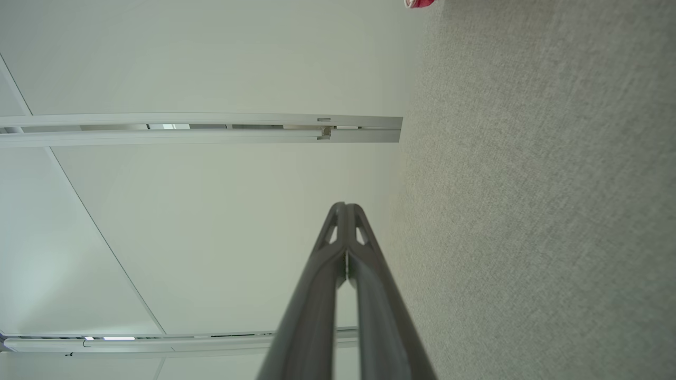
1. Using depth, how far is the surface at x=245, y=343 from the surface at x=266, y=63? (Unit: metres)
about 1.015 m
2. For the surface at x=245, y=343 and the surface at x=440, y=328, how much farther from the camera is the first? (Unit: metres)
about 0.751 m
3. How far away from the viewer does the surface at x=266, y=63 sit? (Unit: metres)
about 0.575 m
4. i need the depth for the surface at x=431, y=210
(Unit: metres)
about 0.289 m
5. Give me the range from the camera to the surface at x=343, y=50. (Unit: metres)
about 0.575 m
6. Measure the straight-line distance from the surface at x=343, y=50 to the surface at x=440, y=328. (Unit: metres)
about 0.553 m
7. Which one's nearer, the surface at x=506, y=268 or the surface at x=150, y=264?
the surface at x=506, y=268
8. How far from the surface at x=150, y=264 is the surface at x=506, y=268? (Unit: metres)
about 0.972 m
